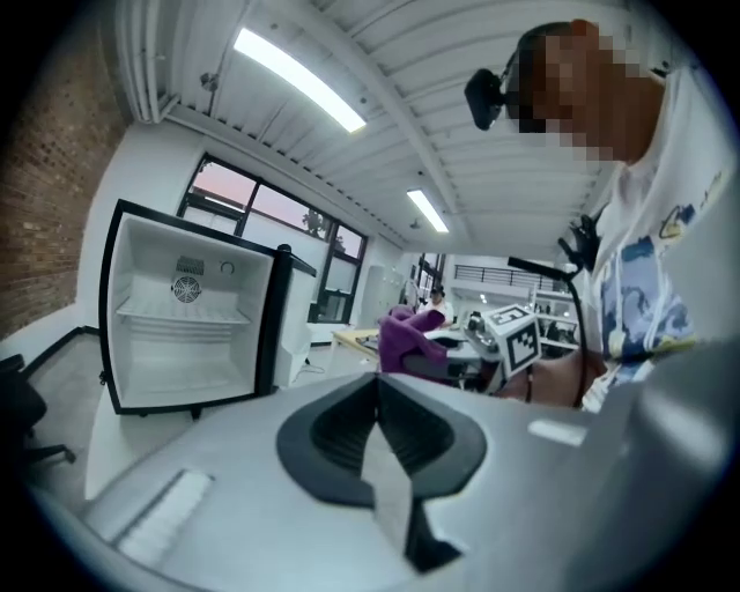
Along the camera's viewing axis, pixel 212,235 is 0.26 metres out.
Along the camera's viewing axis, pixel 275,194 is 2.24 metres out.
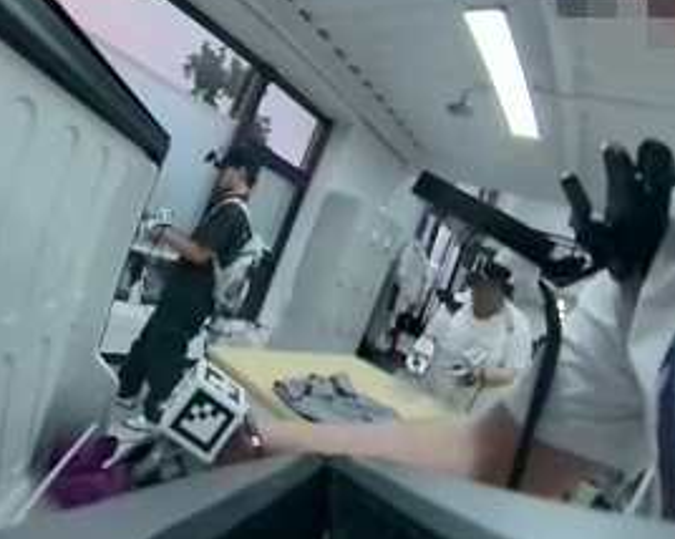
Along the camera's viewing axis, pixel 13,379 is 0.25 metres out.
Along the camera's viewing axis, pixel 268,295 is 3.28 metres out.
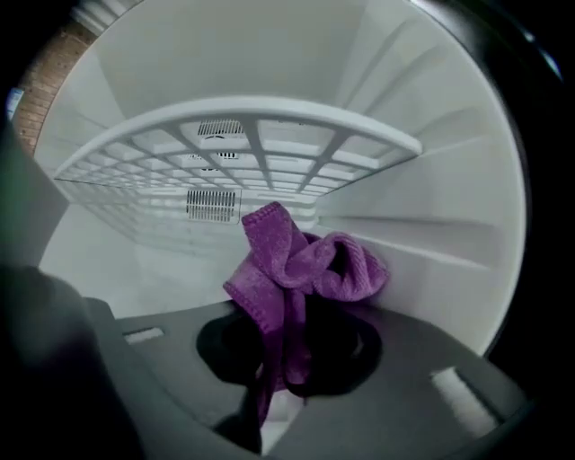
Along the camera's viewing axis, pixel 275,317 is 0.07 metres out.
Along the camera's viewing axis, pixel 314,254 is 0.08 metres out.
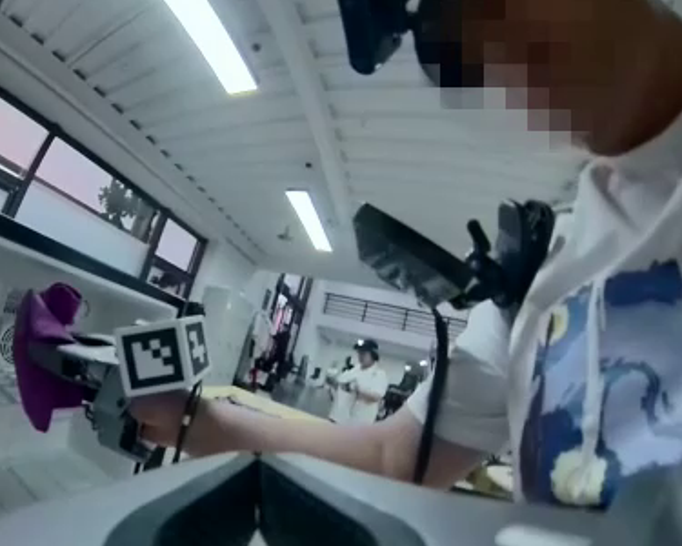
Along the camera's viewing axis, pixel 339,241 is 3.31 metres out.
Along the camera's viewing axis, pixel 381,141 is 1.91 metres out.
